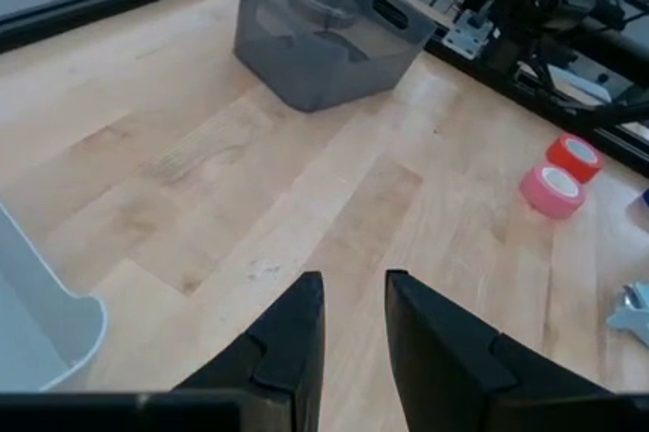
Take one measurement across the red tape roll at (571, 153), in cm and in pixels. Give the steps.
Physical size ≈ 5.8 cm
Opposite edges: (553, 142), (597, 171)
Size in pixels = √((597 - 553)² + (171 - 142)²) = 53 px
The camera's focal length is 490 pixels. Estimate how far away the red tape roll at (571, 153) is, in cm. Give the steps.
Depth = focal length · physical size / size in pixels = 490 · 5.8 / 53 = 53.6 cm
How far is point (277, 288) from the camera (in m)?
0.326
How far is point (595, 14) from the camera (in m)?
0.841
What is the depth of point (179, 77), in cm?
45.1
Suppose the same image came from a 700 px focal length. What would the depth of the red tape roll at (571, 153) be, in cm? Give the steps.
Depth = focal length · physical size / size in pixels = 700 · 5.8 / 53 = 76.6 cm
